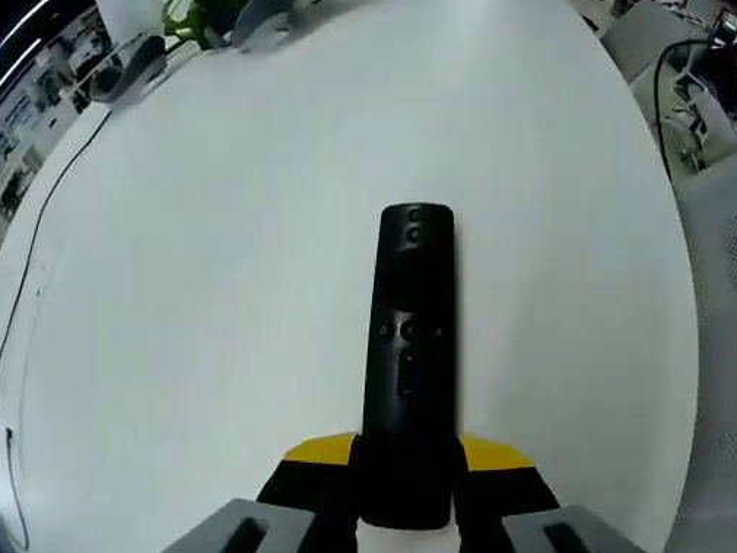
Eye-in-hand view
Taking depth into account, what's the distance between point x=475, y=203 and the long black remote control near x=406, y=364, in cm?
~10.4 cm
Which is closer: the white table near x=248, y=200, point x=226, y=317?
Point x=226, y=317 is closest.
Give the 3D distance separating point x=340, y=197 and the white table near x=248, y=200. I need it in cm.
Roughly 6.3 cm.
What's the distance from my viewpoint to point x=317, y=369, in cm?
Looks like 13.7 cm.
